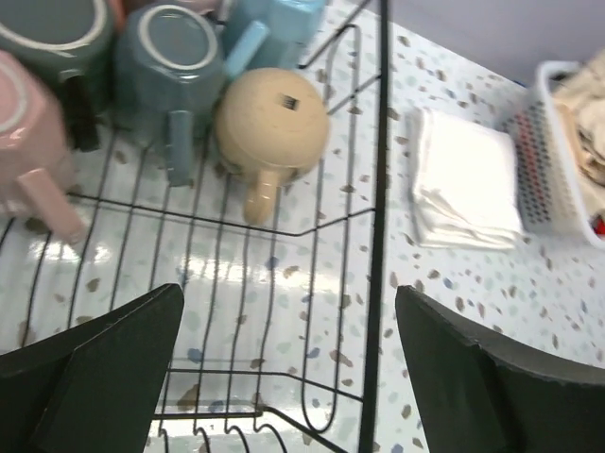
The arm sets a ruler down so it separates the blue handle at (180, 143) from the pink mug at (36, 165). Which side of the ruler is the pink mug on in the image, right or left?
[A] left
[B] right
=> A
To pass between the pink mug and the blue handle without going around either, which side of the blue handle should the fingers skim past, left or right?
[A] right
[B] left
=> B
